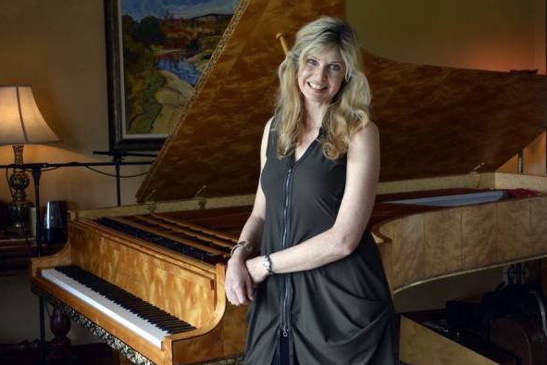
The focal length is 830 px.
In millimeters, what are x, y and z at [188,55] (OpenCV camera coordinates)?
(-478, -715, 4639)

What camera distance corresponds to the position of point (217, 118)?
3.15 meters

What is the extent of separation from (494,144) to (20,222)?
249 centimetres

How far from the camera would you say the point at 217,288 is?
232 centimetres

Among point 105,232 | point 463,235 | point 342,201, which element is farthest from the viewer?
point 463,235

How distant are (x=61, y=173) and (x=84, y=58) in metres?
0.64

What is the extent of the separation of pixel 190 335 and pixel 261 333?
0.27 metres

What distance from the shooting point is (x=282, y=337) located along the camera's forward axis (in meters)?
2.02

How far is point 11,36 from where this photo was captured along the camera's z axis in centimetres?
437

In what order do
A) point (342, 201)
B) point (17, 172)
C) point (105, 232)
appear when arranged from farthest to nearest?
point (17, 172), point (105, 232), point (342, 201)

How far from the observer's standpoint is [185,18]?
4.59m

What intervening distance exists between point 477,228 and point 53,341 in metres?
2.14

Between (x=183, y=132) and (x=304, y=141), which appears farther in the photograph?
(x=183, y=132)

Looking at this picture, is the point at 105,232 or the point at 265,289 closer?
the point at 265,289

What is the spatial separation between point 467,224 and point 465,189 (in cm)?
100

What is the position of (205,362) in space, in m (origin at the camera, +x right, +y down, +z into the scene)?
(-0.18, 0.49, 2.26)

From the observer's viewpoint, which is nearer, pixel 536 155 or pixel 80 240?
pixel 80 240

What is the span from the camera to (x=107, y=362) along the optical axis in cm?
459

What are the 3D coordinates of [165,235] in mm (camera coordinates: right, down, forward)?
(-378, 186, 2892)

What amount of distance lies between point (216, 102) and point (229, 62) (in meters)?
0.24

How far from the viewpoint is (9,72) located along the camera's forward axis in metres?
4.37

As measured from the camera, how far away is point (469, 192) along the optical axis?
4.37 meters

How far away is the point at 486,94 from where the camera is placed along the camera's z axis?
12.7 ft
